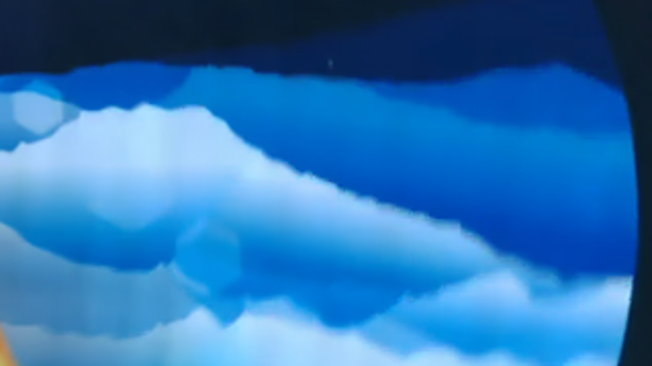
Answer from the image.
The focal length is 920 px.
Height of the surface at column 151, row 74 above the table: 0.000 m
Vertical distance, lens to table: 0.335 m
